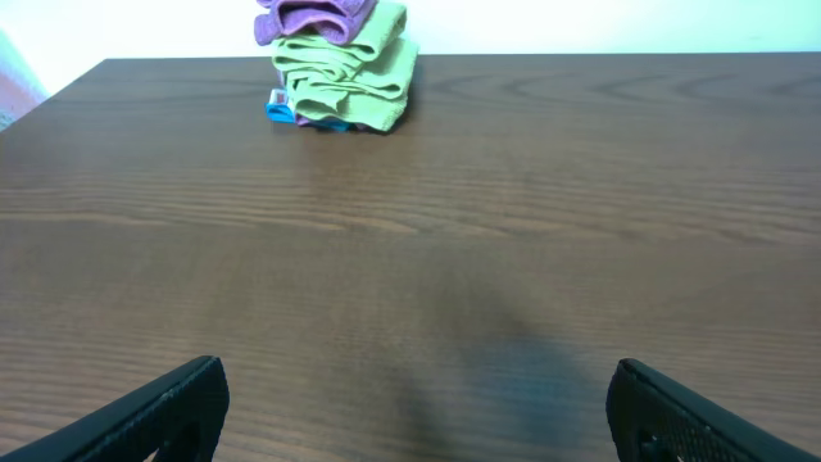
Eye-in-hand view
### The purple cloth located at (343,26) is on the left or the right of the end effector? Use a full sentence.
For alignment with the purple cloth located at (343,26), the direction of travel is left.

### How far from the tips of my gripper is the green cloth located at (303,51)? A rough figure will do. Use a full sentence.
The green cloth located at (303,51) is located 39cm from the end effector's fingertips.

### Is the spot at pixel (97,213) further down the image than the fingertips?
No.

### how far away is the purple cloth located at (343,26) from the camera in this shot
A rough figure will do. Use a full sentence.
The z-distance from the camera to the purple cloth located at (343,26) is 38cm.

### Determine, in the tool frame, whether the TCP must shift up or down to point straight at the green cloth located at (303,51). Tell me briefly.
The gripper should go up.

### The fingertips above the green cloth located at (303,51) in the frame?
No.

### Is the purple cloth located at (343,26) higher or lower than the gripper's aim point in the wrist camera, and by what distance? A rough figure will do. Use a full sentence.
In the eye-in-hand camera, the up/down gap between the gripper's aim and the purple cloth located at (343,26) is 7cm up.

